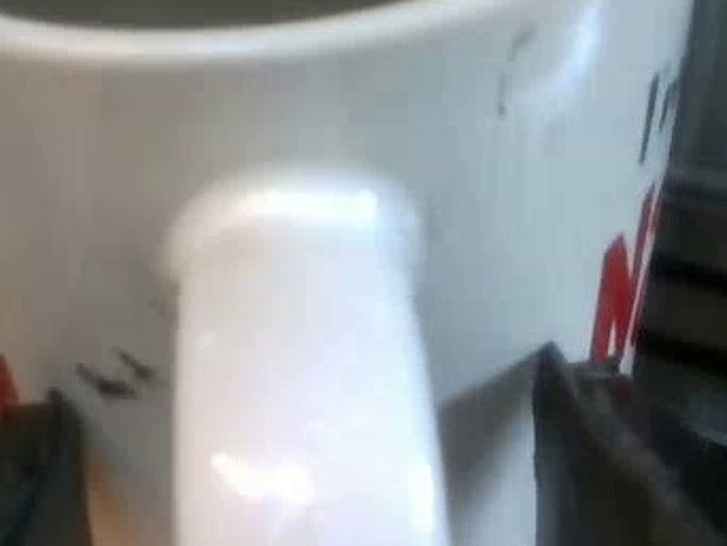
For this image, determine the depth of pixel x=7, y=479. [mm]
101 millimeters

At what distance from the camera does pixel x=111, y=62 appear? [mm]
89 millimeters

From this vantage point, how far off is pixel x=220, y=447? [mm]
93 millimeters

